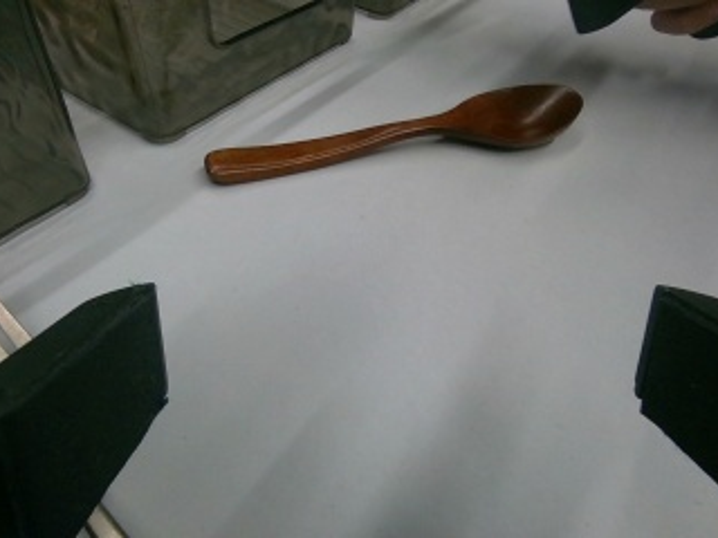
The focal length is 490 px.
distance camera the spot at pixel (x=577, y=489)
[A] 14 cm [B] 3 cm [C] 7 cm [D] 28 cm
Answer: [A]
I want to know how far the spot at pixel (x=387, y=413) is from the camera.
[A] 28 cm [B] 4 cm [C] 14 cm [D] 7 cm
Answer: [C]
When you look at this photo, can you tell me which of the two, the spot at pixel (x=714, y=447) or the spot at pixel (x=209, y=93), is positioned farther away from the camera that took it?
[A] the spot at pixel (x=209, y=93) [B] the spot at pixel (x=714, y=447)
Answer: [A]
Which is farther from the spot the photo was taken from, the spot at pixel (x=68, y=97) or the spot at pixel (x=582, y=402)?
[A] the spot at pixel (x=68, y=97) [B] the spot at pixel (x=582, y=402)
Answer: [A]
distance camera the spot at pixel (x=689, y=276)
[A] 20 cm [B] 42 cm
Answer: [A]
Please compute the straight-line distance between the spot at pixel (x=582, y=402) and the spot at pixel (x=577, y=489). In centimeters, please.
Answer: 3 cm
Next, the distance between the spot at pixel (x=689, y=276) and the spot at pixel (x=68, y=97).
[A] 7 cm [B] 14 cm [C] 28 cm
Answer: [C]
